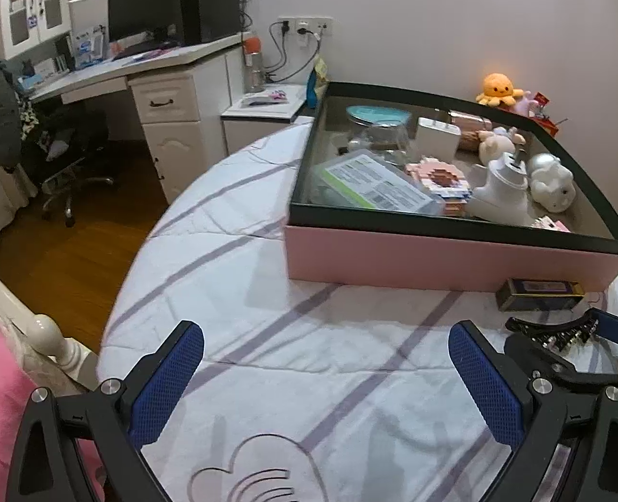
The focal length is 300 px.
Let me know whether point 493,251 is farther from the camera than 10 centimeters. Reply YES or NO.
YES
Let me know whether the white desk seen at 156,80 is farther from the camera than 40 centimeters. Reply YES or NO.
YES
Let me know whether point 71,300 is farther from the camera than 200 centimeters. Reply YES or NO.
NO
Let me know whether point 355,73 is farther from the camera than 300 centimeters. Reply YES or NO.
NO
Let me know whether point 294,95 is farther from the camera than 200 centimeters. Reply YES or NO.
NO
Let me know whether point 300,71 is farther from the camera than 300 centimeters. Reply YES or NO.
NO
